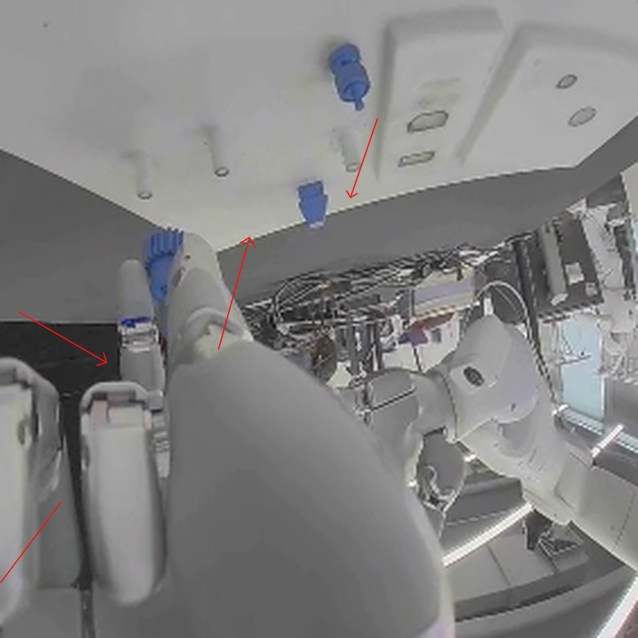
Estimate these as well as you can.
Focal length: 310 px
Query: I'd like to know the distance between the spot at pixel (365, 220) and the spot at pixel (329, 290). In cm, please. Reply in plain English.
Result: Close to 30.3 cm.
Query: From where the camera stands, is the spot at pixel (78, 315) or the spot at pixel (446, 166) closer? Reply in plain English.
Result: The spot at pixel (446, 166) is in front.
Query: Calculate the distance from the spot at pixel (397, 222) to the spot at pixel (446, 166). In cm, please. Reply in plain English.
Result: Somewhere around 14.6 cm.
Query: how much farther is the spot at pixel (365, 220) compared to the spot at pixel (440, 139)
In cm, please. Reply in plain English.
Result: Roughly 16.2 cm.
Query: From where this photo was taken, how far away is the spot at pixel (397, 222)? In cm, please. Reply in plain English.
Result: About 36.6 cm from the camera.
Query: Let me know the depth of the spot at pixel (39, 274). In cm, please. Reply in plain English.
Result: Estimated at 20.4 cm.
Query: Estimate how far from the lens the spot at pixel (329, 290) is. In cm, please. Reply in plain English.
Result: The spot at pixel (329, 290) sits about 63.7 cm away.
